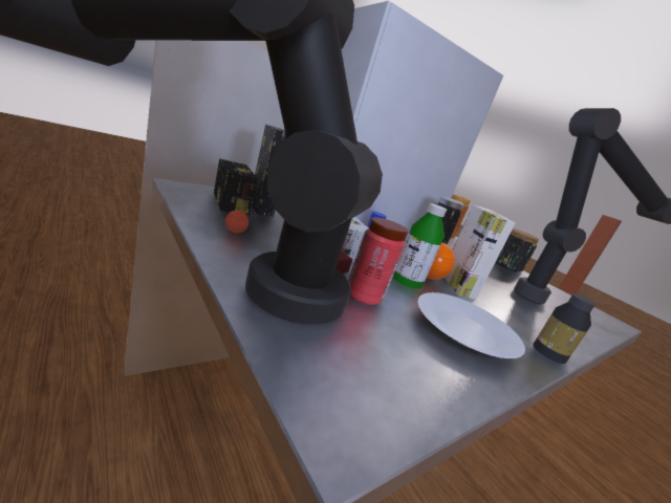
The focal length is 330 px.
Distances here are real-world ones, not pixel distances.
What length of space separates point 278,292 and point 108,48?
32.4 cm

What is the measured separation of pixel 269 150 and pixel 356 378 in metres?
0.51

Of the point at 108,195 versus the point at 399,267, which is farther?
the point at 108,195

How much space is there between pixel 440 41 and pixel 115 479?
1.18 meters

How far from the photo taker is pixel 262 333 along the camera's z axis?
350 millimetres

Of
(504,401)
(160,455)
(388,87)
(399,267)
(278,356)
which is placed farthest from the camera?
(160,455)

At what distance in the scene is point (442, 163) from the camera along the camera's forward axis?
838 mm

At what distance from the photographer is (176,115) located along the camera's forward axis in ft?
2.49

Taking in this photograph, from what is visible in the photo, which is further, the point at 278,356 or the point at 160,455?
the point at 160,455

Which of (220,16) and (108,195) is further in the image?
(108,195)

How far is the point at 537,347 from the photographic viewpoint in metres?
0.51

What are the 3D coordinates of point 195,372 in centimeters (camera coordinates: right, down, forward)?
(-45.7, 39.5, 107.5)

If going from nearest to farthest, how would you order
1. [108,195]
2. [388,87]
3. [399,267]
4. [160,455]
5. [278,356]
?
[278,356], [399,267], [388,87], [160,455], [108,195]

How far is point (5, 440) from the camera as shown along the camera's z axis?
743mm

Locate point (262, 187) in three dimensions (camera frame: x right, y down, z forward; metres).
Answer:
(-0.154, -0.136, 0.696)

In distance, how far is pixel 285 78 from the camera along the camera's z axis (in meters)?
0.34

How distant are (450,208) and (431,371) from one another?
1.572 ft

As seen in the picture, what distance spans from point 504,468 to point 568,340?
877 millimetres

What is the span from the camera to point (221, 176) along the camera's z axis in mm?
689

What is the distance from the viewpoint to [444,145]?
811 mm

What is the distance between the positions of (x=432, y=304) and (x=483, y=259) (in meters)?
0.16

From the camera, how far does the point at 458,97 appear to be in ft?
2.52

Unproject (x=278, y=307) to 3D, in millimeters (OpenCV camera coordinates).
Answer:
(-65, 64, 376)
